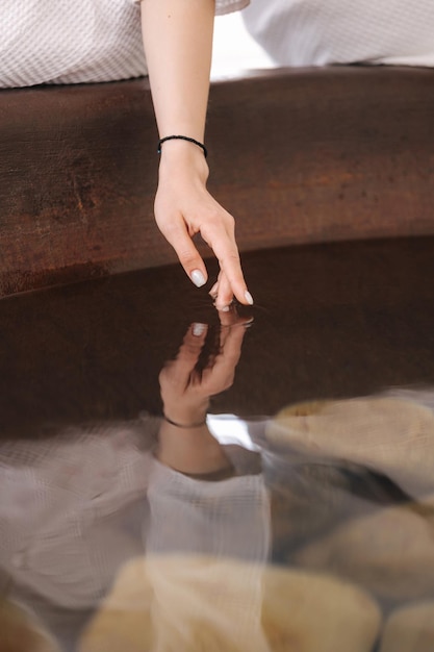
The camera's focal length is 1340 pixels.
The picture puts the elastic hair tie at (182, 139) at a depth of 1.57 m.
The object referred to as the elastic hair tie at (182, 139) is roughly 0.05 m long.
